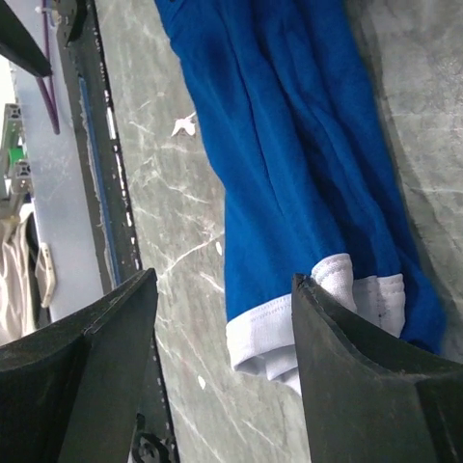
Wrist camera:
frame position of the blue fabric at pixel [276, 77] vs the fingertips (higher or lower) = Higher
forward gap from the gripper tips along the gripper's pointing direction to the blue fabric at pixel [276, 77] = 63 millimetres
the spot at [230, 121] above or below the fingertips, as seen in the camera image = Above
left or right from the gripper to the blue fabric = Right
